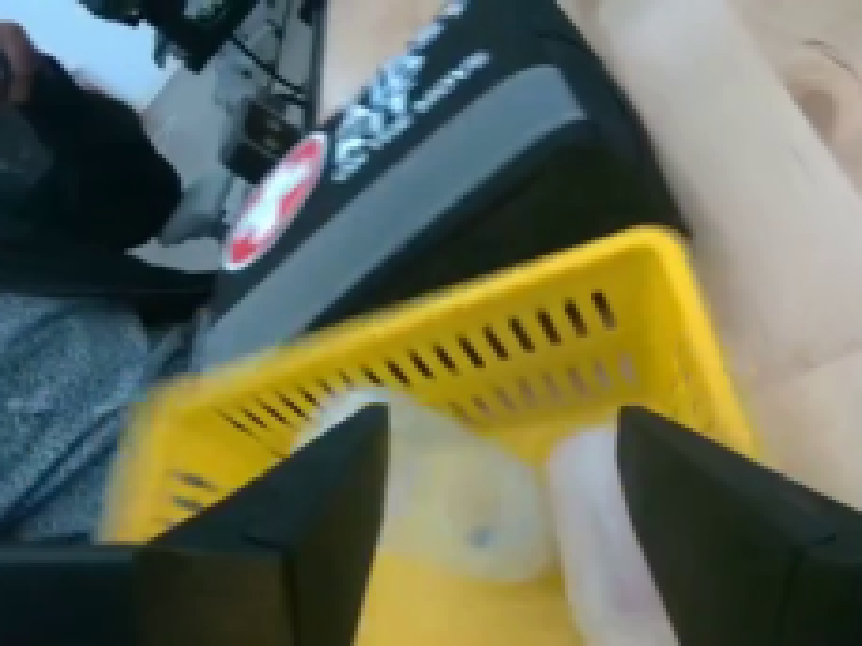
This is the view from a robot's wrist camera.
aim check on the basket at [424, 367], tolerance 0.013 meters No.
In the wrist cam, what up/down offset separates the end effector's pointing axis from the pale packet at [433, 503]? Down: 0.036 meters.
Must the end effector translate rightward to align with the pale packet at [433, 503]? No.
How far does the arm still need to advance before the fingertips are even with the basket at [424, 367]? Approx. 0.057 meters.
